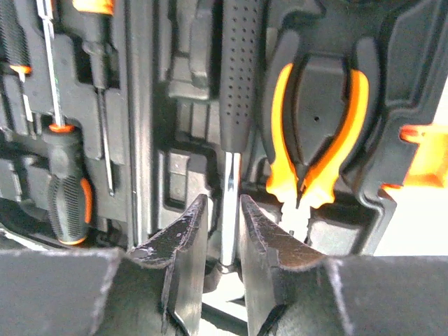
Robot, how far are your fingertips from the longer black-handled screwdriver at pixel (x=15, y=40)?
Around 171 millimetres, I'd say.

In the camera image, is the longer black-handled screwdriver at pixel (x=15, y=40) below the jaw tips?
No.

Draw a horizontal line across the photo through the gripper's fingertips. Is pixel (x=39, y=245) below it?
Yes.

